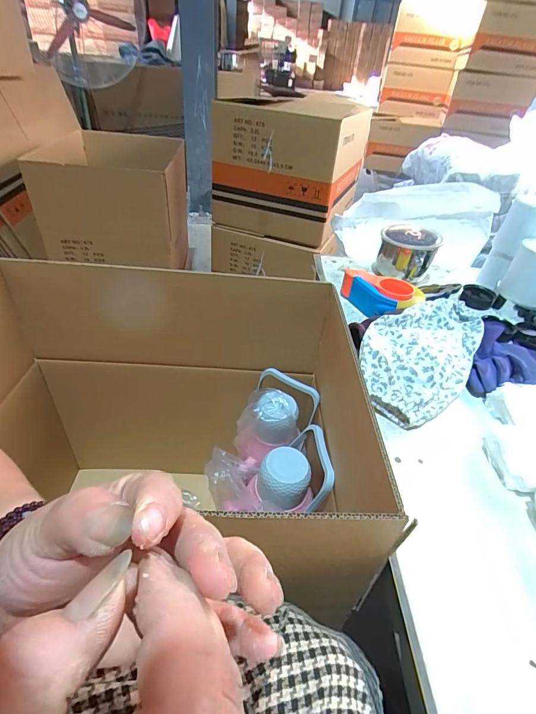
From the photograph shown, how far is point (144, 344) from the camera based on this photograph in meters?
0.85

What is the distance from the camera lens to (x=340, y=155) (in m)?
1.37

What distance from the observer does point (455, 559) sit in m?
0.42

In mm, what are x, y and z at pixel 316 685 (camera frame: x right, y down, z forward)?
(39, 267, 301)

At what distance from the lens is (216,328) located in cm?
83.4

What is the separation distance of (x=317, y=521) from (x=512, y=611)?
22.7 cm

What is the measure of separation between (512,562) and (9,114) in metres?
2.34

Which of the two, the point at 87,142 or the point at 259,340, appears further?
the point at 87,142

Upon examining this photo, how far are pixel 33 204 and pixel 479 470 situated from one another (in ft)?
5.64

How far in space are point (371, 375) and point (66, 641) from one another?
555 millimetres

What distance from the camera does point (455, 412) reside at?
23.03 inches

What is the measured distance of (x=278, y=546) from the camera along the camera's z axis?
384 millimetres

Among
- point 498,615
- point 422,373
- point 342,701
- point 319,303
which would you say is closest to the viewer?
point 342,701

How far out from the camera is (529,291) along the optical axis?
2.670 ft

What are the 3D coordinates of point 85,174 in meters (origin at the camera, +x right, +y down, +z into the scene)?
(-0.660, -0.658, 1.337)

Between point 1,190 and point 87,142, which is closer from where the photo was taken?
point 1,190

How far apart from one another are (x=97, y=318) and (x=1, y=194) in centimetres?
106.9

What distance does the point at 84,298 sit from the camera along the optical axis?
78.2 centimetres

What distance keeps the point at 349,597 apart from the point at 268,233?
1348 millimetres

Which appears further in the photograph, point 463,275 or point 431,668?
point 463,275

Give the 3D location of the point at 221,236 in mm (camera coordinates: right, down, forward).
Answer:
(-205, -530, 1628)

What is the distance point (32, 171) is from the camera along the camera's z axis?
54.51 inches

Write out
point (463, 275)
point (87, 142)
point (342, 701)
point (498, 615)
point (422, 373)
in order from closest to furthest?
point (342, 701)
point (498, 615)
point (422, 373)
point (463, 275)
point (87, 142)
